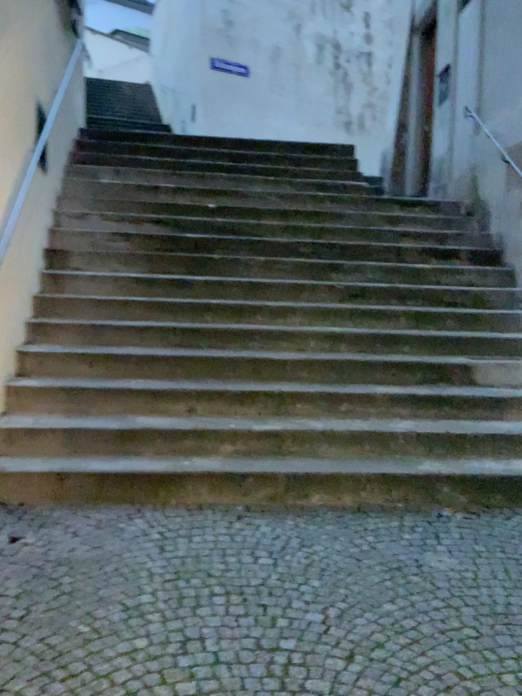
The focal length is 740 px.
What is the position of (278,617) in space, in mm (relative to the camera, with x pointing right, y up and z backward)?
(62, -932, -2560)

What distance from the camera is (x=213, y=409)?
165 inches

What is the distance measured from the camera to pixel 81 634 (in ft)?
7.71

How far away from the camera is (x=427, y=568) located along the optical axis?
3.01 meters

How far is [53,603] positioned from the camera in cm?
254

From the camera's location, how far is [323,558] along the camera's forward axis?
10.1 ft

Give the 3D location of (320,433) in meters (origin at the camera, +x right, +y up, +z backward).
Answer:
(0.33, -0.48, -4.11)

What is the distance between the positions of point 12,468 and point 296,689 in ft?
6.68

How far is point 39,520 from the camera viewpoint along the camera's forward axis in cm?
332

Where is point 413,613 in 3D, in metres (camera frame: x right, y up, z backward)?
(0.55, -0.95, -2.62)

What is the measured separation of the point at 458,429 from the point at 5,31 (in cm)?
309

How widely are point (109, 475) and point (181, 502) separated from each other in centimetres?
42

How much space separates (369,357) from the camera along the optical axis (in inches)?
187

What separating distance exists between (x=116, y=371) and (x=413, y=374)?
184 cm

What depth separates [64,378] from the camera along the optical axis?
429 cm

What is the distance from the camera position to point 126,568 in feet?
9.42

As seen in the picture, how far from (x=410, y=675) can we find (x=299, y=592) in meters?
0.62
